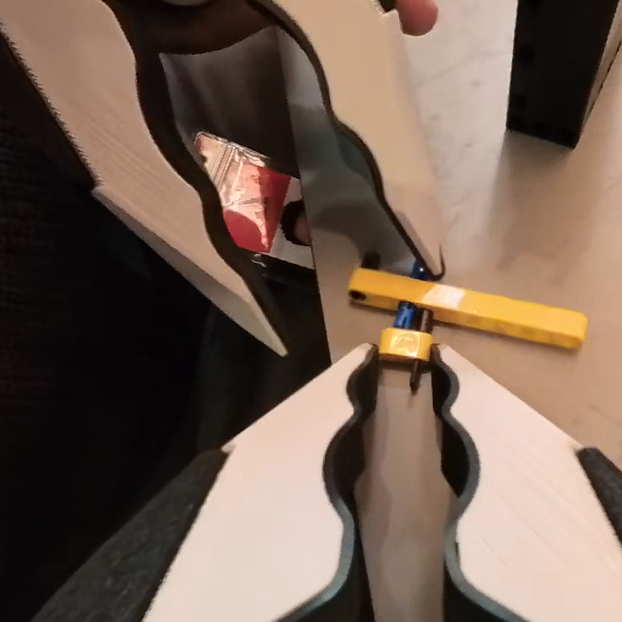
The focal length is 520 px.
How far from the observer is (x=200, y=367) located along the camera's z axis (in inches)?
10.51

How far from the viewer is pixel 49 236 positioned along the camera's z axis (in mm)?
215

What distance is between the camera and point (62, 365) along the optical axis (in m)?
0.21

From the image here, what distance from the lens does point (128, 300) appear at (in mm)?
241

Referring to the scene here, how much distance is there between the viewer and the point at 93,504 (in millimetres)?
231

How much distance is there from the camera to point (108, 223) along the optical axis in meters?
0.23

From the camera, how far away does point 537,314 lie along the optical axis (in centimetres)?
14.2

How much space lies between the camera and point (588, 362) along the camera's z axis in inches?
5.41
